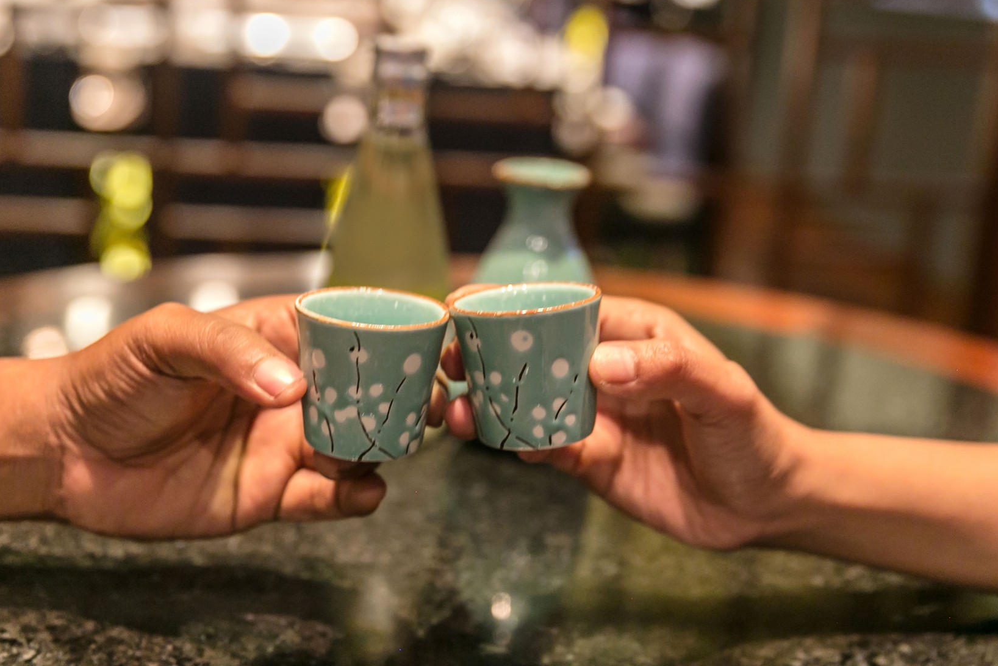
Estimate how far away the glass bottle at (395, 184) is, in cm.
85.6
